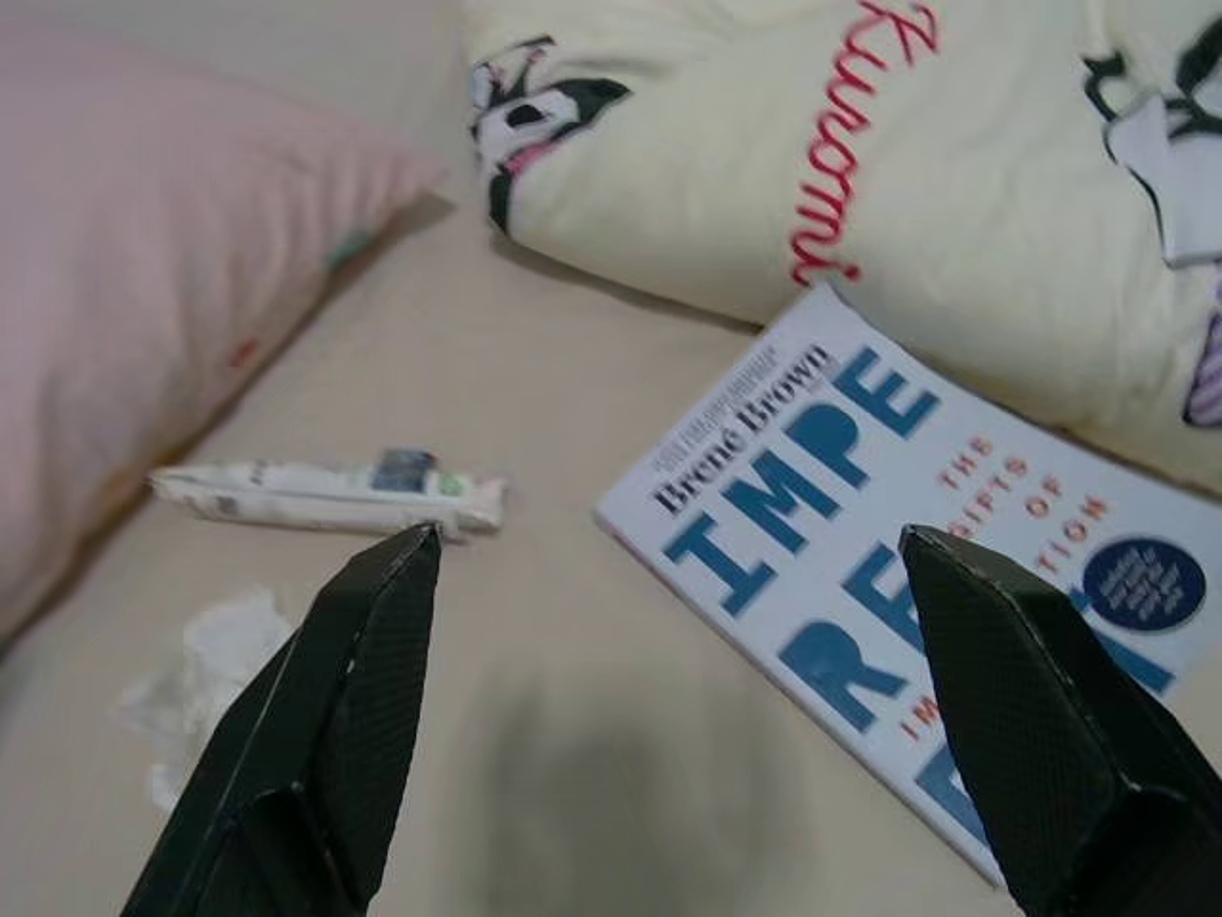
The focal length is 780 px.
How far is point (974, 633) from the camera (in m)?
0.091
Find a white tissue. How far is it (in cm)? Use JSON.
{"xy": [176, 707], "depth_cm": 28.9}
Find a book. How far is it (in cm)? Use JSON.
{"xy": [770, 507], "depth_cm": 31.5}
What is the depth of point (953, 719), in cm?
9.6
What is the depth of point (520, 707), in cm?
28.8
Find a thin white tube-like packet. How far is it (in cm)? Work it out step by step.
Location: (384, 497)
Opposite edges: (151, 474), (502, 499)
Size in pixels = √((502 − 151)² + (499 − 474)²) = 352 px
Real size ≈ 14.8 cm
Distance from the camera = focal length × real size / size in pixels = 780 × 14.8 / 352 = 32.8 cm
